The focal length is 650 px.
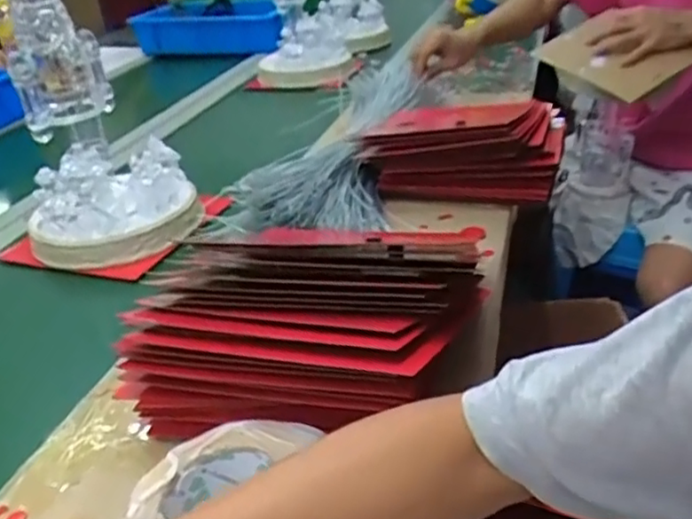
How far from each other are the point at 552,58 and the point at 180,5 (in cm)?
143.1

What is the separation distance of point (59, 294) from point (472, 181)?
0.514 meters

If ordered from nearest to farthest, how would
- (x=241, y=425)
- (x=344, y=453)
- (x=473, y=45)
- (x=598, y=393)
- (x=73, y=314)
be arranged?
(x=598, y=393) → (x=344, y=453) → (x=241, y=425) → (x=73, y=314) → (x=473, y=45)

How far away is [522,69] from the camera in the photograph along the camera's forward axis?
1.462 meters

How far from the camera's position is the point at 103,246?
0.815 metres

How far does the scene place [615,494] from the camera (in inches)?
11.22

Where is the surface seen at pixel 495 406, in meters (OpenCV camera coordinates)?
(0.072, 0.071, 0.307)

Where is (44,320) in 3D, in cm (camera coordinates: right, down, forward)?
(-35.0, 7.2, 78.7)

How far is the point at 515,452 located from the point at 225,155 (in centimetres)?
120.0

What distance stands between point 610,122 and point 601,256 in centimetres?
25.9

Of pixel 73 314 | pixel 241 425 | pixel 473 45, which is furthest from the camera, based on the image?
pixel 473 45

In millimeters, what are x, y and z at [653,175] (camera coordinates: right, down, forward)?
(603, -165, 1237)

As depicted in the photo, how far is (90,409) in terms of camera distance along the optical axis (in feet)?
1.889

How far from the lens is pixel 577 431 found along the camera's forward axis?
0.887 ft

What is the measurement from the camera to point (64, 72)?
81.1cm

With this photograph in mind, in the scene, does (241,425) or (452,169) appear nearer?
(241,425)

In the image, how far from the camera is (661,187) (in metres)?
1.202

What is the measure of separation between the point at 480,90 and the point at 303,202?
70.9 centimetres

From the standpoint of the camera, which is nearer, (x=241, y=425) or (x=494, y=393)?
(x=494, y=393)

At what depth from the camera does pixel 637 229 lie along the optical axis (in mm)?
1222

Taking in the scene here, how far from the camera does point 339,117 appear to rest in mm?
1220

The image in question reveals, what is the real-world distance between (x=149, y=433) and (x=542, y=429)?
0.348 m

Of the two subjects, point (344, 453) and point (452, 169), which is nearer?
point (344, 453)
